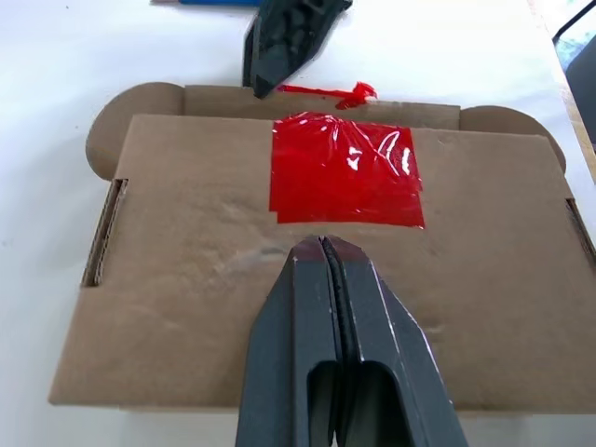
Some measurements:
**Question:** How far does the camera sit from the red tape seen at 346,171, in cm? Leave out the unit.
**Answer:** 11.9

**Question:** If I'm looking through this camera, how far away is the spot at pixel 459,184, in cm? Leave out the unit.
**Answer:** 11.9

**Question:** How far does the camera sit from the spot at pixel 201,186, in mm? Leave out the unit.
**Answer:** 110

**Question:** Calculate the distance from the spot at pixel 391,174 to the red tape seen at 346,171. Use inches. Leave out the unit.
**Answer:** 0.6

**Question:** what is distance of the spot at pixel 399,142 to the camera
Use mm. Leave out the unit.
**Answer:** 125

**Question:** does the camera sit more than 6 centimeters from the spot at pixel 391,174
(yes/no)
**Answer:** yes

